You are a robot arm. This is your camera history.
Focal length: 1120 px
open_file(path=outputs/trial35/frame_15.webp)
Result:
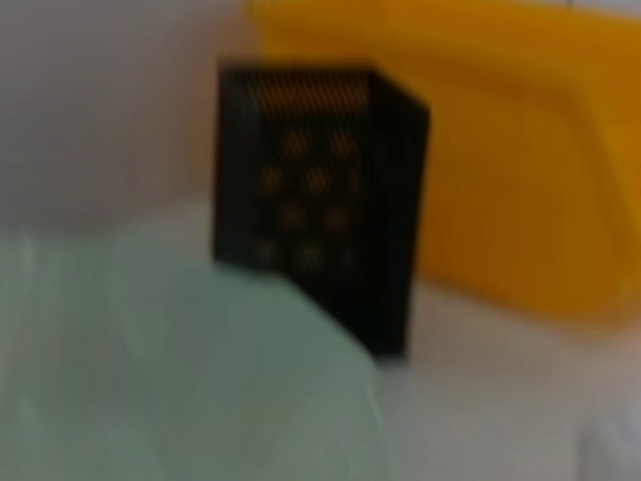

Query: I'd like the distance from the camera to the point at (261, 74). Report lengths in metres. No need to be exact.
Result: The point at (261, 74) appears at a camera distance of 0.49 m.
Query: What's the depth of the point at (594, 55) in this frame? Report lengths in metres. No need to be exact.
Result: By my estimate, the point at (594, 55) is 0.61 m from the camera.
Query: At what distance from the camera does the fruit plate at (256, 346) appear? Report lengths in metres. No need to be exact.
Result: The picture puts the fruit plate at (256, 346) at a depth of 0.40 m.
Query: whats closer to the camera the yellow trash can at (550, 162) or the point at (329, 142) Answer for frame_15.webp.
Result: Checking the yellow trash can at (550, 162) against the point at (329, 142), the one with less depth is the point at (329, 142).
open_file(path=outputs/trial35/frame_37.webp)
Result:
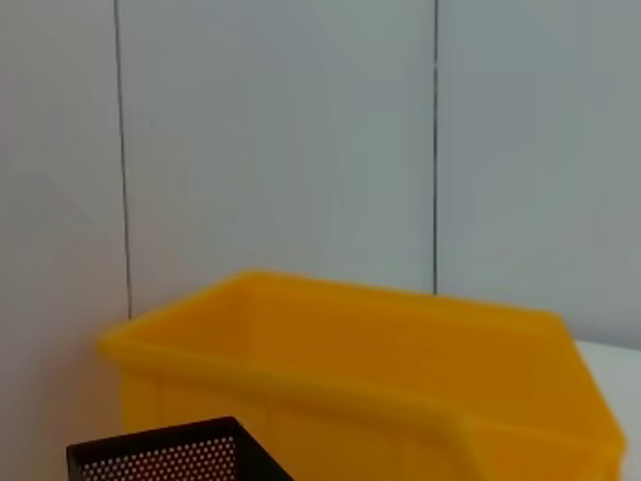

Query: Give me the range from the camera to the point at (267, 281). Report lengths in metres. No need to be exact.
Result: The camera sees the point at (267, 281) at a depth of 0.64 m.
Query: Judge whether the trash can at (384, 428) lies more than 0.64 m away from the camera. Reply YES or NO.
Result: NO
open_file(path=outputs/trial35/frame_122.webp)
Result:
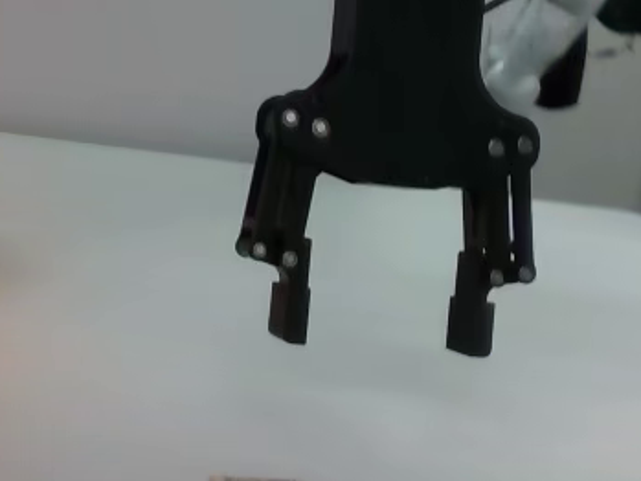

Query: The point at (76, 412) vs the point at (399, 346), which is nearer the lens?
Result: The nearer to the camera, of the point at (76, 412) and the point at (399, 346), is the point at (76, 412).
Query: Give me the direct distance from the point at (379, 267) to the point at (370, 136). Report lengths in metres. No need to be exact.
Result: Going straight from the point at (379, 267) to the point at (370, 136) covers 0.29 m.
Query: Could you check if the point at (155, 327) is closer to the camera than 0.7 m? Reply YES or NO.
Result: YES
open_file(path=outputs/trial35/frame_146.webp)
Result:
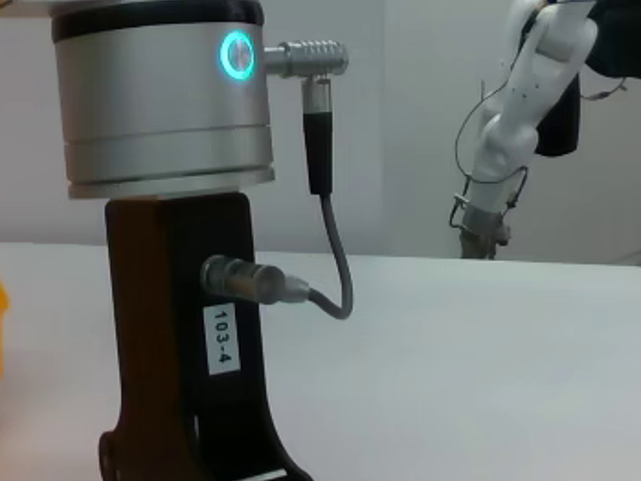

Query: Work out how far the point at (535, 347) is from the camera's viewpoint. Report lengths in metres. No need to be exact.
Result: The camera sees the point at (535, 347) at a depth of 0.63 m.
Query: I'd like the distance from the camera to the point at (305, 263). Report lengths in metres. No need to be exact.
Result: The point at (305, 263) lies at roughly 0.78 m from the camera.
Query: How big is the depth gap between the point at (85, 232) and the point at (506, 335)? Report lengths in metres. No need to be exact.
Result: From the viewpoint, the point at (85, 232) is farther than the point at (506, 335) by approximately 0.21 m.
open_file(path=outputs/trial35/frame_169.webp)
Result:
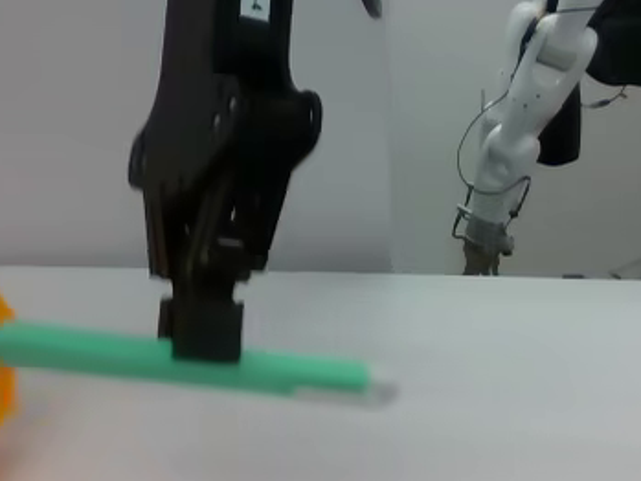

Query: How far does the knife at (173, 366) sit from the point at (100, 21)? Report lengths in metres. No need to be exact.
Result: Straight-line distance, the point at (100, 21) to the knife at (173, 366): 0.48 m.
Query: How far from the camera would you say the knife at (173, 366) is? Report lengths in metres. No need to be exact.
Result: From the lens, the knife at (173, 366) is about 0.39 m away.
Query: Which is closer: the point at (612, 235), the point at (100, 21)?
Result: For the point at (612, 235) versus the point at (100, 21), closer to the camera is the point at (100, 21).
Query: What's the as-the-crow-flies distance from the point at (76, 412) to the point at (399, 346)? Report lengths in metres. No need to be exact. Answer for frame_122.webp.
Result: The 3D distance between the point at (76, 412) and the point at (399, 346) comes to 0.16 m.
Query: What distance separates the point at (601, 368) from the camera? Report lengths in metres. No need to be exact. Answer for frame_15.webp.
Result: The distance from the camera to the point at (601, 368) is 0.50 m.
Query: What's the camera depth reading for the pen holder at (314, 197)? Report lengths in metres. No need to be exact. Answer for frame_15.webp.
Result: The scene depth at the pen holder at (314, 197) is 0.44 m.
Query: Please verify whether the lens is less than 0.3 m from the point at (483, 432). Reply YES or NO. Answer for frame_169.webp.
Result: NO
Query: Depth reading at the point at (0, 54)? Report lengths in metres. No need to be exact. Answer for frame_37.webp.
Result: The point at (0, 54) sits 0.51 m from the camera.
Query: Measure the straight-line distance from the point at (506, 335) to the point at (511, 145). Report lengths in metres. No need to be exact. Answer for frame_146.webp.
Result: The Euclidean distance from the point at (506, 335) to the point at (511, 145) measures 1.30 m.
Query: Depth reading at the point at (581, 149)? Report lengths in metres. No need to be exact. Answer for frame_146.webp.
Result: The point at (581, 149) is at a depth of 2.44 m.
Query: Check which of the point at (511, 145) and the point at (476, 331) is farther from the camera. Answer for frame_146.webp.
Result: Between the point at (511, 145) and the point at (476, 331), the greater distance from the camera belongs to the point at (511, 145).
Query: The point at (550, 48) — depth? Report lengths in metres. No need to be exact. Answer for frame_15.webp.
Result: The point at (550, 48) lies at roughly 0.62 m from the camera.
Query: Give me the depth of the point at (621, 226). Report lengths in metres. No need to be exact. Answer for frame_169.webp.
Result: The estimated depth of the point at (621, 226) from the camera is 2.45 m.
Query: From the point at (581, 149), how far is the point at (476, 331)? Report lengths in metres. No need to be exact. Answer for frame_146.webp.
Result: The point at (581, 149) and the point at (476, 331) sit about 1.86 m from each other.
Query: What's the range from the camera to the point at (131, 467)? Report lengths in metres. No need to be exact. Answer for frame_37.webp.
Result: The distance between the camera and the point at (131, 467) comes out to 0.46 m.
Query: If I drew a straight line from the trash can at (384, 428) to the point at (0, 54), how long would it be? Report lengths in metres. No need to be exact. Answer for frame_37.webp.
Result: Taking depth into account, the trash can at (384, 428) and the point at (0, 54) are 0.24 m apart.
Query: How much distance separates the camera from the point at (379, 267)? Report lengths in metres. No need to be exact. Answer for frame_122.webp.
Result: The distance between the camera and the point at (379, 267) comes out to 0.61 m.
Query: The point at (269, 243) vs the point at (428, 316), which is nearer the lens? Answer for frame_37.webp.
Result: Between the point at (269, 243) and the point at (428, 316), the one more in the foreground is the point at (428, 316).
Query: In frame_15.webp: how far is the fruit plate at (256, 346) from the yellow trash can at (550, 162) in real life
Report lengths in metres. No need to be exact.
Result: The estimated distance from the fruit plate at (256, 346) to the yellow trash can at (550, 162) is 0.18 m.
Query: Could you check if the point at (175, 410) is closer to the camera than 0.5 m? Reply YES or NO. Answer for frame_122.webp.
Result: YES
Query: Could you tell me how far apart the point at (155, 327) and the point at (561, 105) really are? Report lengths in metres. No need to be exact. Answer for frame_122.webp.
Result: Measured in 3D, the distance from the point at (155, 327) to the point at (561, 105) is 1.58 m.
